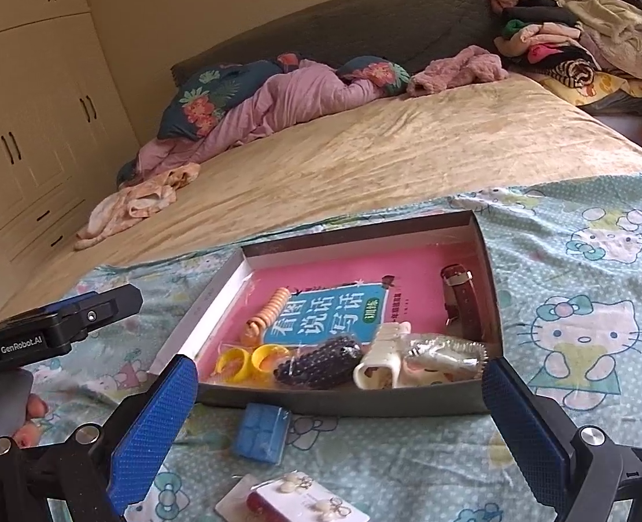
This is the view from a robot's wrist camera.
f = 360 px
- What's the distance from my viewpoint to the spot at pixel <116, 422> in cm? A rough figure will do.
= 7
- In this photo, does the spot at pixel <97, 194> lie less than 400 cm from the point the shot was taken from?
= yes
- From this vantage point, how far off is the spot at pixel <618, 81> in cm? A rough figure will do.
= 96
